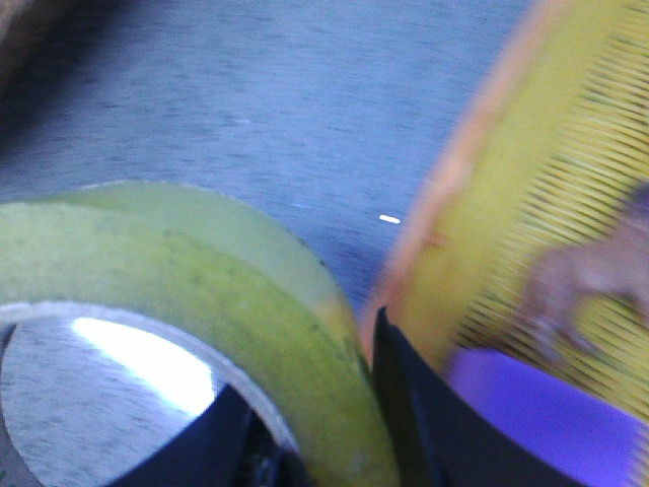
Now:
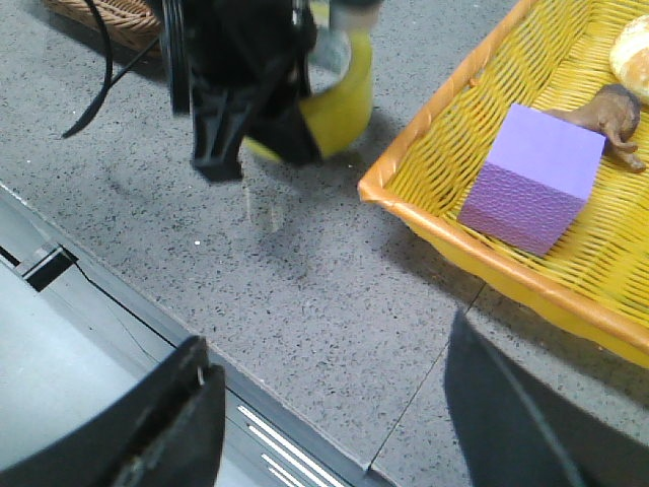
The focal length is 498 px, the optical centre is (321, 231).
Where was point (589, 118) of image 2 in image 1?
[615, 273]
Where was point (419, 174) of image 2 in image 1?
hidden
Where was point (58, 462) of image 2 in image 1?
on the gripper
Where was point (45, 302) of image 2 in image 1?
out of view
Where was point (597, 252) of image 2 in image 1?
out of view
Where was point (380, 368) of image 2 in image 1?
out of view
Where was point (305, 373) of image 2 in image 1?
out of view
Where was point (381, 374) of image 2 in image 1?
out of view
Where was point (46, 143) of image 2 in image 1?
out of view
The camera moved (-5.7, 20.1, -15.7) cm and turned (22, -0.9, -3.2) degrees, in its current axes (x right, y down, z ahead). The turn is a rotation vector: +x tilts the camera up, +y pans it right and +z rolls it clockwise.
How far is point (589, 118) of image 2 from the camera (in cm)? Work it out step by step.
In image 1: (615, 273)
Lens distortion: small
Without the rotation = (615, 273) rotated by (-22, 0.9, 3.2) degrees = (654, 504)
Disparity in y = 504 − 118 = 386 px
Pixels from centre = 504 − 231 = 273 px
Depth = (focal length × move down − pixels from centre × move ahead) ÷ disparity = (498 × 20.1 − 273 × (-15.7)) ÷ 386 = (10009.8 − (-4286.1)) ÷ 386 = 14295.9 ÷ 386 = 37.0 cm
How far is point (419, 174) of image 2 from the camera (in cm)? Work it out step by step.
In image 1: hidden, so can't triangulate
Depth ≈ 31.9 cm
